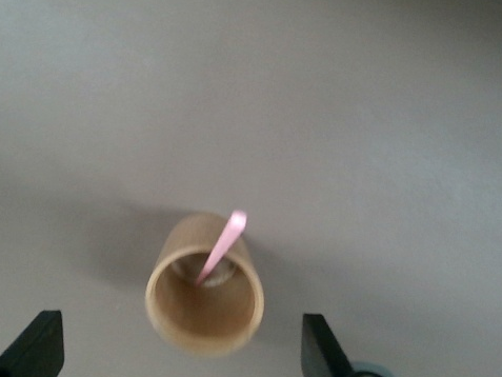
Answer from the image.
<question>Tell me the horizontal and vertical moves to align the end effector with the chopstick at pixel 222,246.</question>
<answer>Right 17 mm / up 8 mm.</answer>
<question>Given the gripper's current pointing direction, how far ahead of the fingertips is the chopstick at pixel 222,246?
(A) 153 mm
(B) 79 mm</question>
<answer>(B)</answer>
